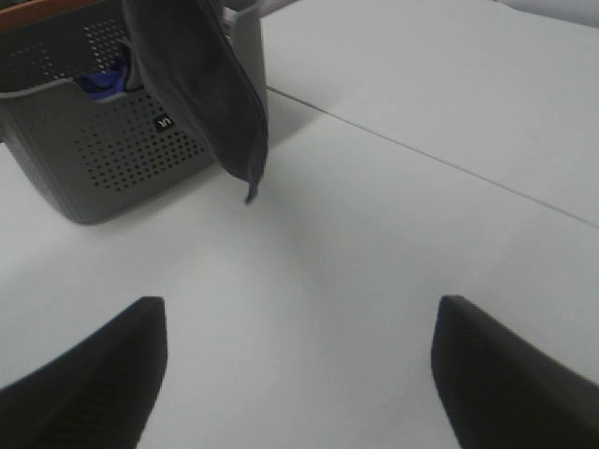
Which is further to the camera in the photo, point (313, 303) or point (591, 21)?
point (591, 21)

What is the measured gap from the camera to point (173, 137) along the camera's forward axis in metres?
0.56

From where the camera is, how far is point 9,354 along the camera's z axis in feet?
1.52

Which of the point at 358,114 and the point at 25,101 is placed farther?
the point at 358,114

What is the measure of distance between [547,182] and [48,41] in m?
0.69

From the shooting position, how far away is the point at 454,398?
10.8 centimetres

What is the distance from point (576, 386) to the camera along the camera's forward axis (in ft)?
0.26

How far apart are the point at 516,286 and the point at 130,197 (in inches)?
17.60

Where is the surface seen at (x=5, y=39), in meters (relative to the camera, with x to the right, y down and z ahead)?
(-0.391, -0.224, 0.626)

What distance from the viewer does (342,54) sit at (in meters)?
0.88

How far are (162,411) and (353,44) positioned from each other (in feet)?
2.40

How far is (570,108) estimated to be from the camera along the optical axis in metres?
0.71

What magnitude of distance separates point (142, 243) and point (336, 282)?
0.24m

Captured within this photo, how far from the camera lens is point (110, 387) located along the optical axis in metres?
0.09

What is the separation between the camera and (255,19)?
552mm

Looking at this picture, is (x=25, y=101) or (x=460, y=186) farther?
(x=460, y=186)

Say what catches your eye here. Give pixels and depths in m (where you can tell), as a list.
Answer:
- towel (201, 84)
- blue cloth (101, 79)
- basket (123, 151): 0.524 m

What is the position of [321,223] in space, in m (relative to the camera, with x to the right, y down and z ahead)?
(0.026, 0.018, 0.569)
